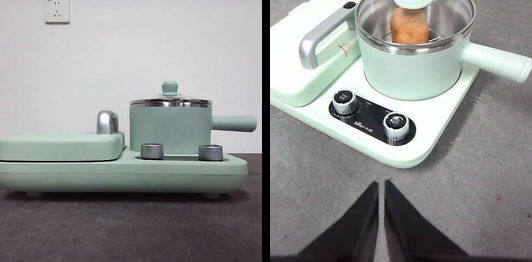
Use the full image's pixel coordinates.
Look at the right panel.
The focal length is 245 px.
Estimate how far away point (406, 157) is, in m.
0.30
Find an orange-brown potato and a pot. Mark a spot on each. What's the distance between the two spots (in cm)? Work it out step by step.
Orange-brown potato: at (409, 25), depth ≈ 32.4 cm
Pot: at (417, 65), depth ≈ 30.2 cm
Difference in the image plane ≈ 5.8 cm
Depth difference = 32.4 − 30.2 = 2.2 cm
Distance = √(difference in the image plane² + depth difference²) = √(5.8² + 2.2²) = 6.2 cm
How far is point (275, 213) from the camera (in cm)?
32.9
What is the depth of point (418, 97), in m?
0.35
